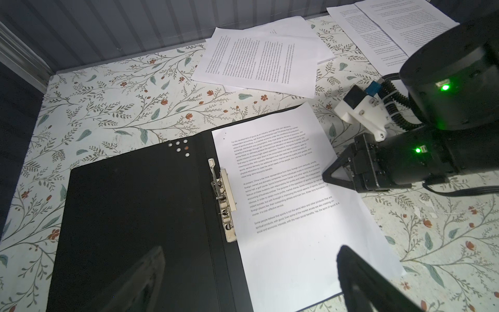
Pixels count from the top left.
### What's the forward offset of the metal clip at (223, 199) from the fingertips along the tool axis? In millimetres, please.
173 mm in the pointing direction.

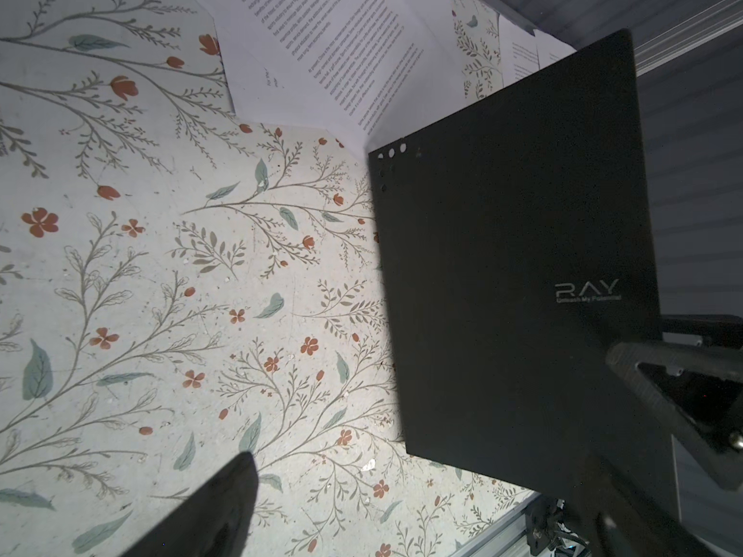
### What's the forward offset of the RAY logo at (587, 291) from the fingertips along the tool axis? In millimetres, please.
134 mm in the pointing direction.

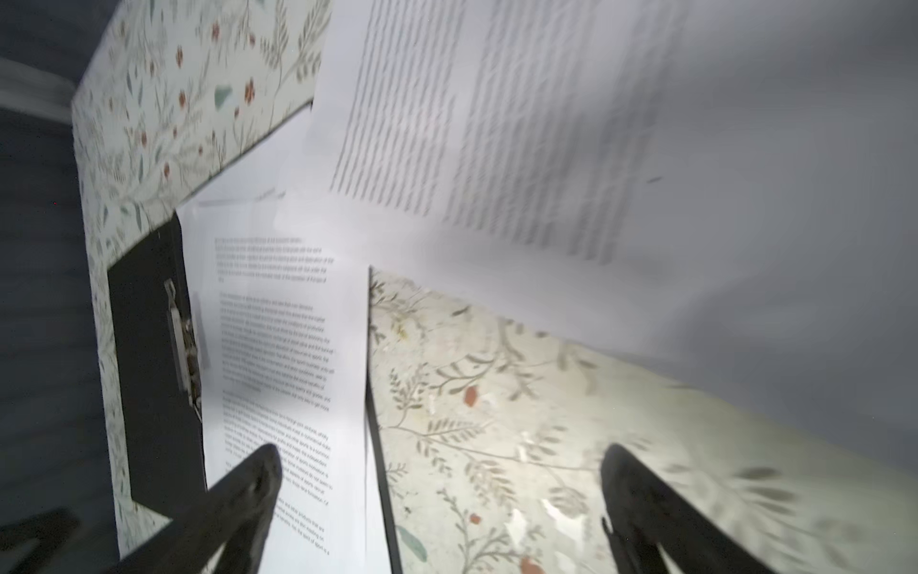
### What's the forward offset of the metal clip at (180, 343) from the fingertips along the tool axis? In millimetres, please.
178 mm in the pointing direction.

